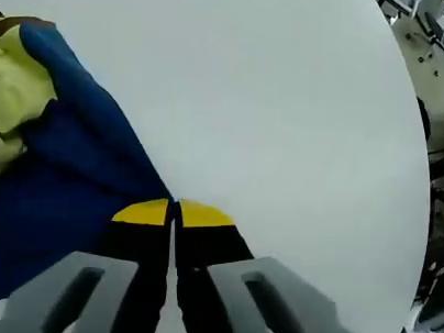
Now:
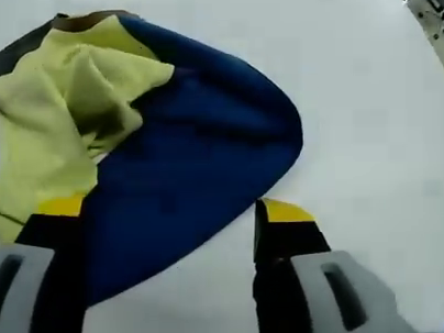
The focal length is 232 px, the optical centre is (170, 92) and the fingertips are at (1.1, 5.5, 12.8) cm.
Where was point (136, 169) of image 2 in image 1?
[11, 198]
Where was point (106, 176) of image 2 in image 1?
out of view
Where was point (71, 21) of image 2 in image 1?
out of view
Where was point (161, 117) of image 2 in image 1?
[35, 149]
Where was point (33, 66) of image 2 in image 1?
out of view
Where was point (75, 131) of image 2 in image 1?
out of view
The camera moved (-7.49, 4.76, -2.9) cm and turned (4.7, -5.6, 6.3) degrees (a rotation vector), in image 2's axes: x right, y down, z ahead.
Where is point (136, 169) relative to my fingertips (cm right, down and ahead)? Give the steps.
Same point in image 1: (11, 198)
Lens distortion: too large to triangulate
Depth by eye ≈ 16.5 cm
Right of the camera ≈ -2.5 cm
Down from the camera ≈ 5.8 cm
From the fingertips = (right, down, depth) - fingertips = (-2.5, 5.8, 16.5) - (1.1, 5.5, 12.8) = (-3.6, 0.3, 3.7) cm
Between the fingers? no
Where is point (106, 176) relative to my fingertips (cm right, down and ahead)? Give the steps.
Same point in image 1: out of view, so can't triangulate
Depth by eye ≈ 16.4 cm
Right of the camera ≈ -4.9 cm
Down from the camera ≈ 6.4 cm
From the fingertips = (right, down, depth) - fingertips = (-4.9, 6.4, 16.4) - (1.1, 5.5, 12.8) = (-6.0, 0.9, 3.6) cm
Between the fingers? no
